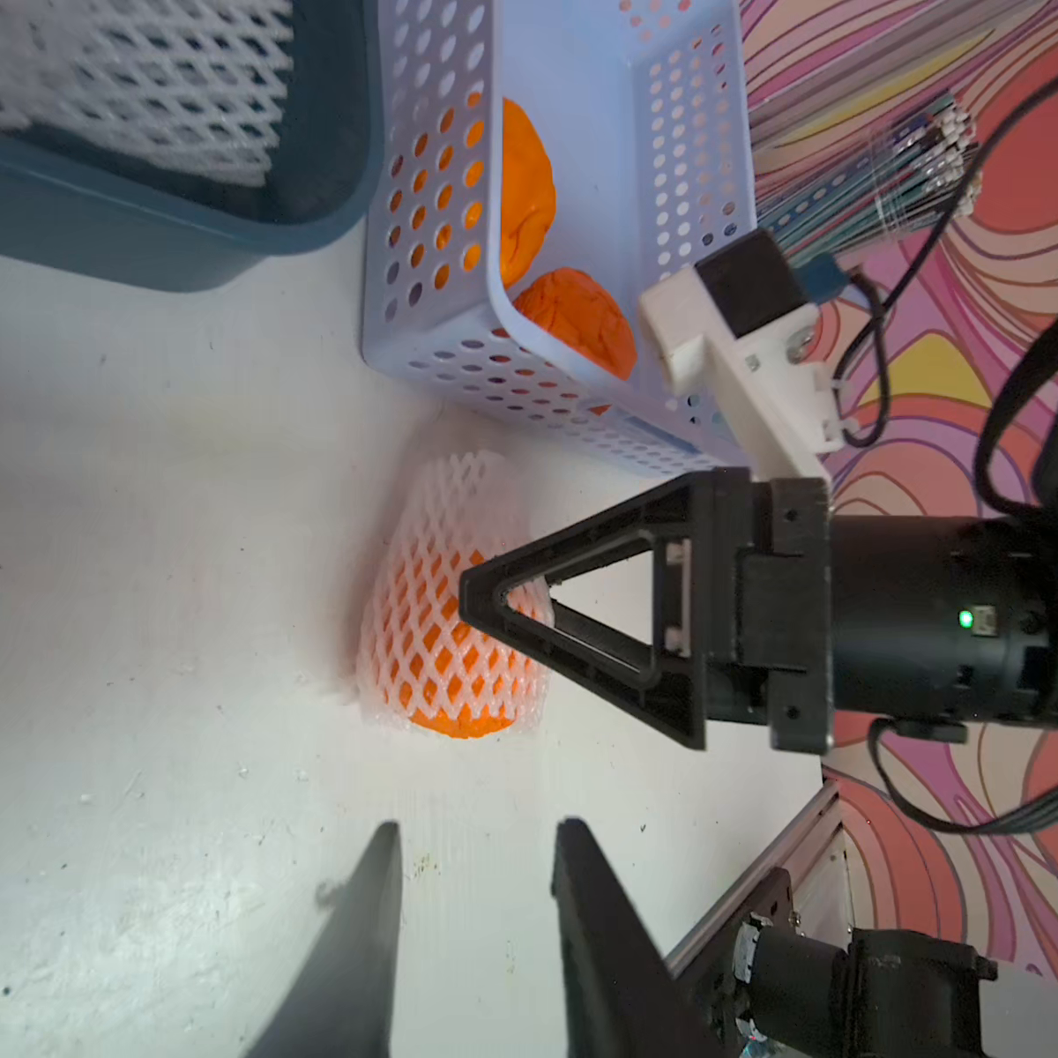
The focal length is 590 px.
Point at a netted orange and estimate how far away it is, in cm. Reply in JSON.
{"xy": [456, 632], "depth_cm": 19.6}
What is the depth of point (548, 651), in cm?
17.7
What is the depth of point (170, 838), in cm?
17.0
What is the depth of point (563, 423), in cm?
29.3
